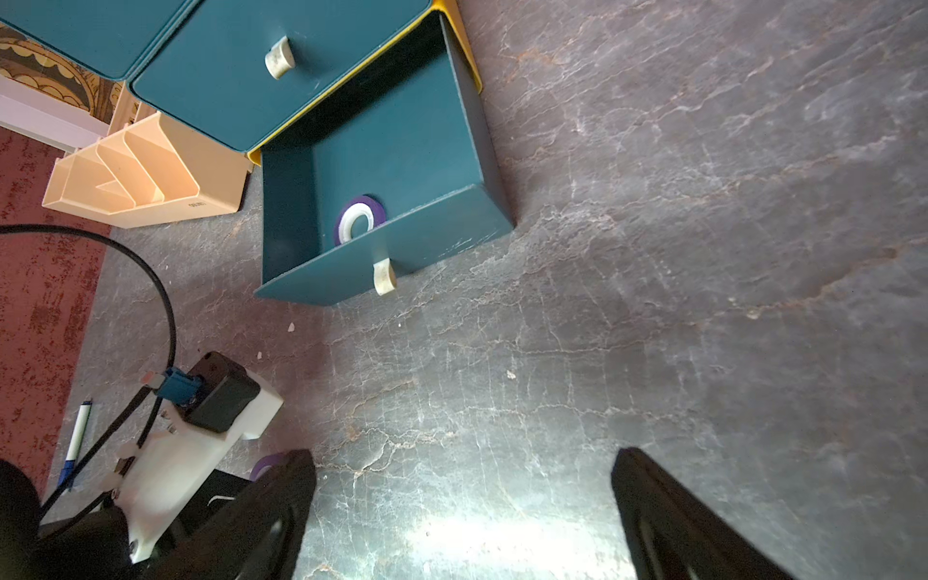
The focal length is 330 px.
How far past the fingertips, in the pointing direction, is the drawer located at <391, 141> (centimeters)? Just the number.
25.3
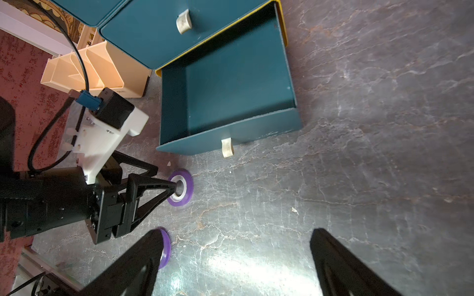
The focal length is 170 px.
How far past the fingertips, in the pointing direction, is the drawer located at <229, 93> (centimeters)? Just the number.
21.0
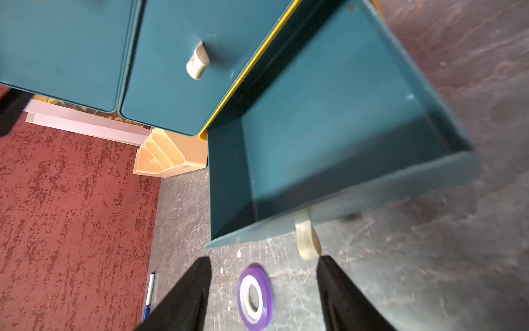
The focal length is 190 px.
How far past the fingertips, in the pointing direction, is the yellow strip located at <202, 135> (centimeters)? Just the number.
14.8
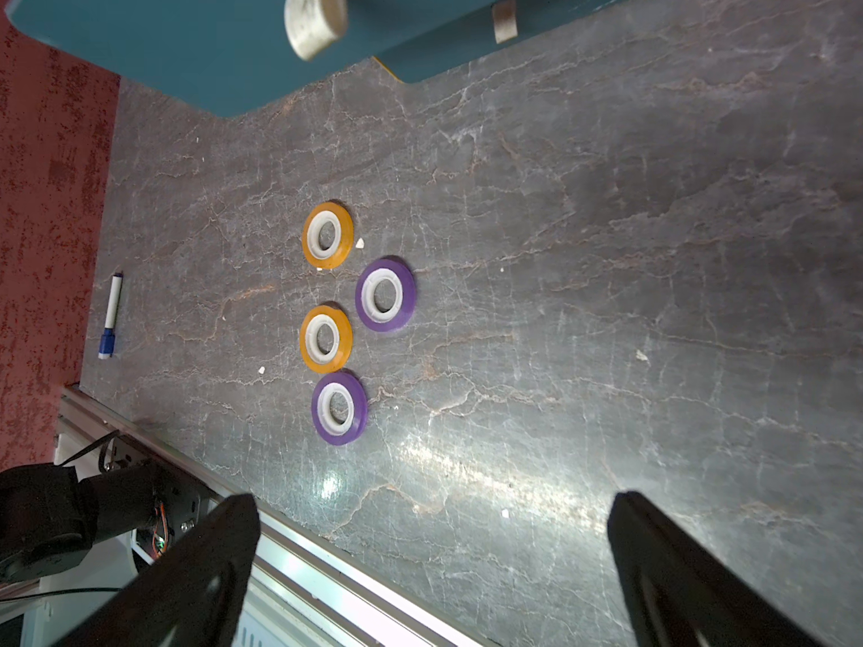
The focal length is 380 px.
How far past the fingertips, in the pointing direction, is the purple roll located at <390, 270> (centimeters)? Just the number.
21.3
